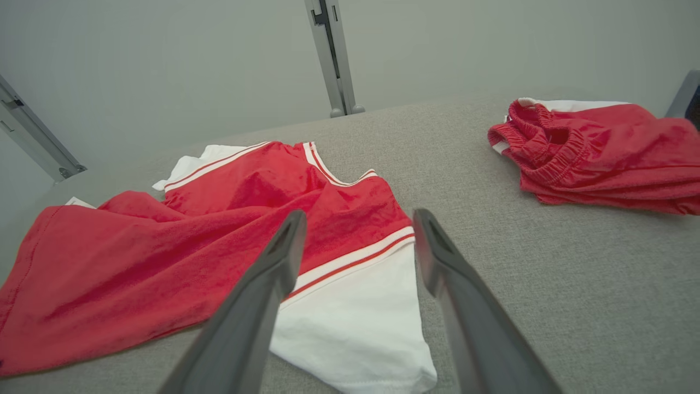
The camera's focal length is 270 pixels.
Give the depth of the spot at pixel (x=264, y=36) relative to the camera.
71.6 cm.

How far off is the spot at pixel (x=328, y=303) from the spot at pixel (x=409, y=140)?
24.4 cm.

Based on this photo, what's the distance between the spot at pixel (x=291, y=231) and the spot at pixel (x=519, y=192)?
25.0 cm.

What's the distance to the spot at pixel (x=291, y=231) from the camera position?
9.5 cm.

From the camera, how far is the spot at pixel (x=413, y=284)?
20.0 cm.

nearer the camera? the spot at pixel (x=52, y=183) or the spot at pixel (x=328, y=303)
The spot at pixel (x=328, y=303).

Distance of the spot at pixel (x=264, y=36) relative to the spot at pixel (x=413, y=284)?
76.6 cm.

